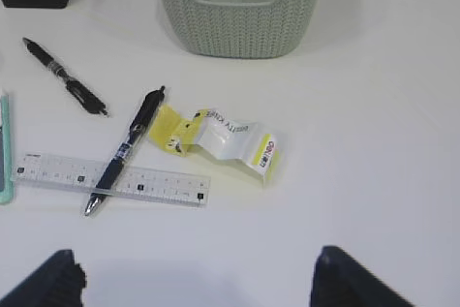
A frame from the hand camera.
1. Drag the black pen at [91, 103] horizontally toward the nearest side edge of the frame. Which of its sides is at the back, right or left?
right
2. In the camera's view, which direction should the gripper travel to reach the black pen at [91, 103], left or right?
left
3. If a banner gradually covered the image from the top down, which of the black pen at [91, 103] or the ruler at [46, 170] would be hidden first?
the black pen
4. Does the right side of the frame lie nearer to the ruler at [46, 170] than the left side does?
no
5. If your eyes travel down the frame, which of the ruler at [46, 170] or the black pen at [91, 103] is the final one they meet?
the ruler
